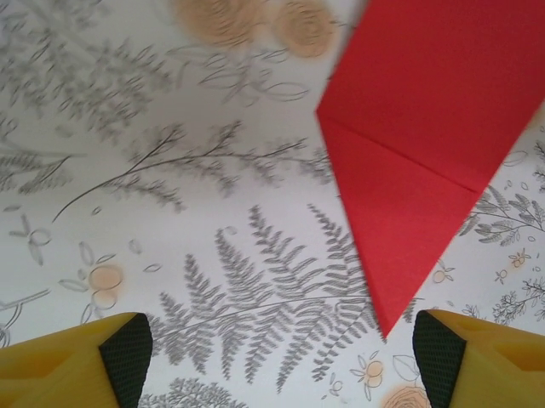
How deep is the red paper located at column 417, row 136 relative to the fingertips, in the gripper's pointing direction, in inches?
4.0
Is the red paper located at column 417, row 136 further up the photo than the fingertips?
yes
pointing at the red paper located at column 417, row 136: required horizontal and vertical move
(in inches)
right: 2.8; up: 1.1
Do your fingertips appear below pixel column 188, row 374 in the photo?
no
